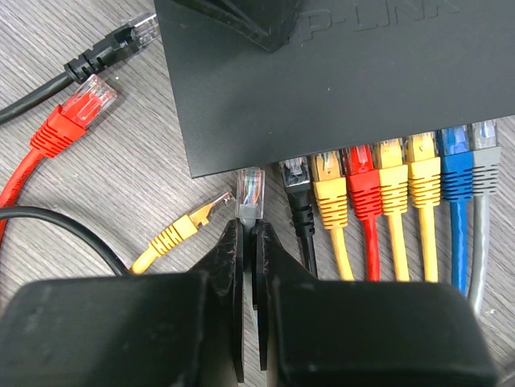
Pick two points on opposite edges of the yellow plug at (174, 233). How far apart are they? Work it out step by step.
True size ≈ 5.7 cm
Opposite edges: (130, 268), (230, 192)
Size in the image = sqrt((230 - 130)^2 + (268 - 192)^2) = 126 px
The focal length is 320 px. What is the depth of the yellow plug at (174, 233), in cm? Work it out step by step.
Depth = focal length * true size / size in the image = 320 * 5.7 / 126 = 14.5 cm
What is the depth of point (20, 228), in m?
0.15
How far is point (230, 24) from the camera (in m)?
0.09
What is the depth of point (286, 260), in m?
0.10
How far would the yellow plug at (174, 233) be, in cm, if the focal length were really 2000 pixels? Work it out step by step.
Depth = focal length * true size / size in the image = 2000 * 5.7 / 126 = 90.5 cm
